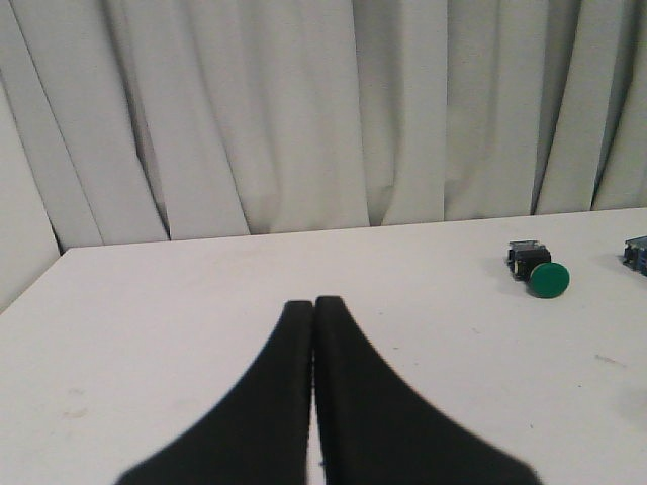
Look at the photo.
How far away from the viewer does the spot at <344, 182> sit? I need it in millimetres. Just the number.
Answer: 653
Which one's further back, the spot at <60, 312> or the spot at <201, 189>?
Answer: spot at <201, 189>
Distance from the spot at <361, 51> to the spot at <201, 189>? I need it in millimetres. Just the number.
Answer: 271
